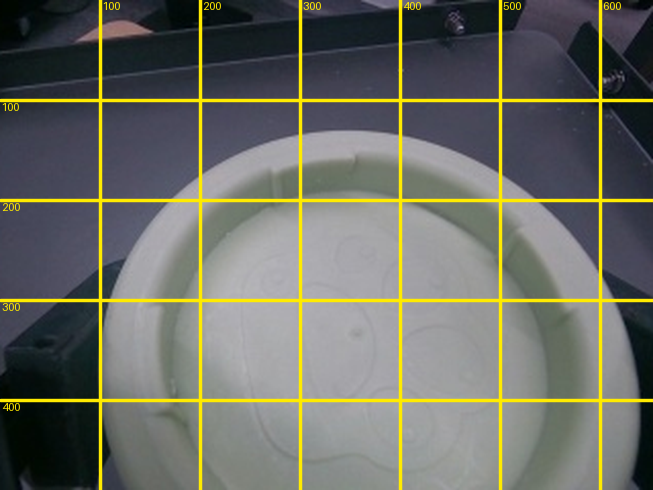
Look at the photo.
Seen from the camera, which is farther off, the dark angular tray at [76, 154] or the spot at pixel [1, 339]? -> dark angular tray at [76, 154]
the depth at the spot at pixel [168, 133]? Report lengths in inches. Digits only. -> 7.6
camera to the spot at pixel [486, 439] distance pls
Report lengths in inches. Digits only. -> 2.5
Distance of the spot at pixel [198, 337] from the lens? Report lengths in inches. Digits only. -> 2.7
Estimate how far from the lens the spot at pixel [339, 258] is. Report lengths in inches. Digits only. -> 3.1
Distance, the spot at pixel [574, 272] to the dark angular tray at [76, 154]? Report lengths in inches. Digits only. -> 7.4
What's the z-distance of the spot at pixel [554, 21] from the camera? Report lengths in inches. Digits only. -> 60.6
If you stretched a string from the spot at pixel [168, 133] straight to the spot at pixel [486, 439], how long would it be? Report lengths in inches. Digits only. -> 6.9
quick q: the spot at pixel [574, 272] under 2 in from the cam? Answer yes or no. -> no
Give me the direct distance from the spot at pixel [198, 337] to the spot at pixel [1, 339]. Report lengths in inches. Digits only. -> 4.5
